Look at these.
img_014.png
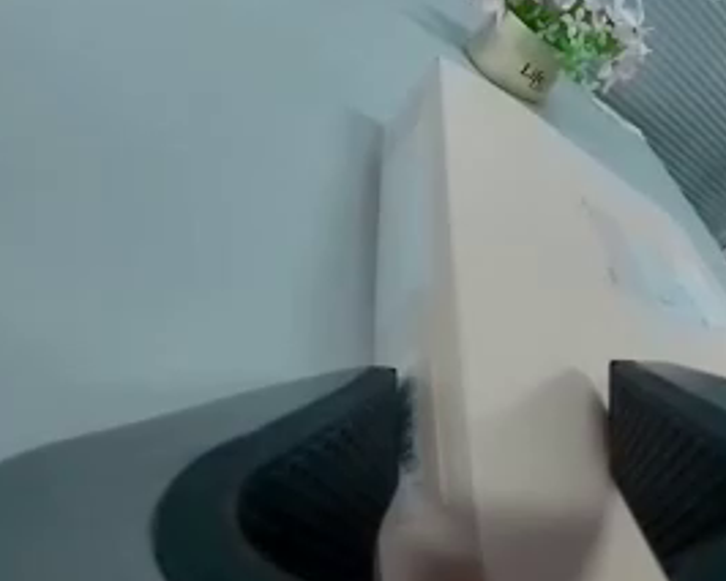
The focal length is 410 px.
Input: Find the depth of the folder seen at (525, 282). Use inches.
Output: 4.5
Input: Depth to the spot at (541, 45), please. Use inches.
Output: 14.1
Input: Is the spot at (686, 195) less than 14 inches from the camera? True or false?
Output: false
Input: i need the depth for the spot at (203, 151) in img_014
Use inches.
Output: 7.3
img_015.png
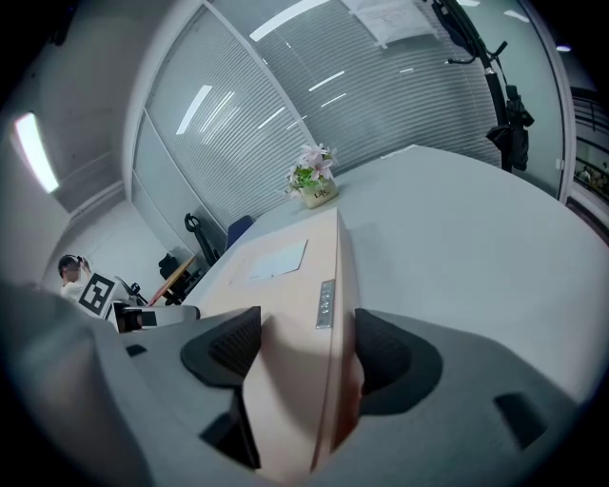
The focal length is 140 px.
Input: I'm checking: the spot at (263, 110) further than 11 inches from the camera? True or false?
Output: true
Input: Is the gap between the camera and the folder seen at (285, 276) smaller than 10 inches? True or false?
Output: true
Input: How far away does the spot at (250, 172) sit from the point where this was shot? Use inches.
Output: 32.7
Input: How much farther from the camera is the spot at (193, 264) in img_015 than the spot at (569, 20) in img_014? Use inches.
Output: 66.1
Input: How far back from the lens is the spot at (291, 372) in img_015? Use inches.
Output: 2.6
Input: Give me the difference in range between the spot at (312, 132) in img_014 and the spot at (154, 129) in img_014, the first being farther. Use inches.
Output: 1.9
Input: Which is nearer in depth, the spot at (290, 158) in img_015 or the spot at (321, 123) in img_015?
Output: spot at (321, 123) in img_015
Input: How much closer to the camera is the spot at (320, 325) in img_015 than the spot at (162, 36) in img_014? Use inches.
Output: 4.8
